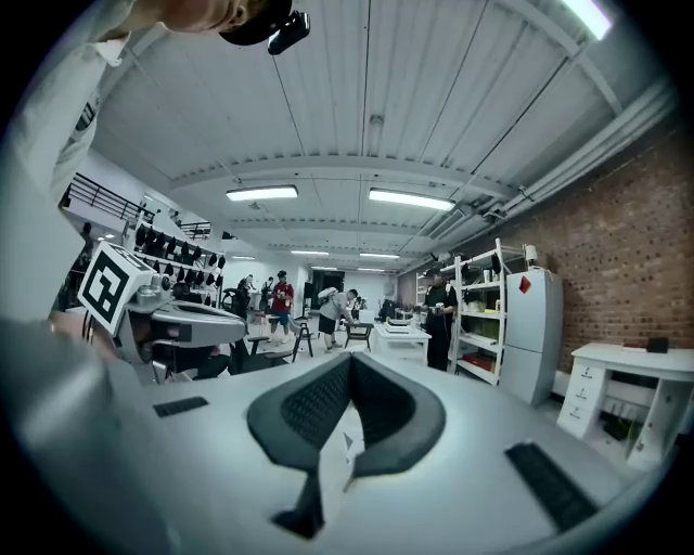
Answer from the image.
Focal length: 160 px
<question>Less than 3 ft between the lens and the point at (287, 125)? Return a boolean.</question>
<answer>false</answer>
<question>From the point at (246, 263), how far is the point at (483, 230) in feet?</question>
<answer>22.8 ft</answer>
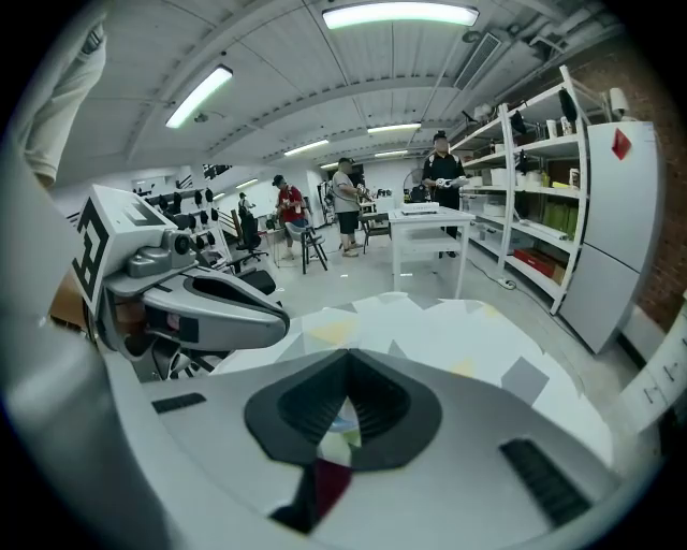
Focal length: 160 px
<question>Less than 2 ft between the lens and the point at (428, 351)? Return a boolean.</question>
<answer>true</answer>
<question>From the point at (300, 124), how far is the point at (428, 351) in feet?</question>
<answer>14.5 ft</answer>
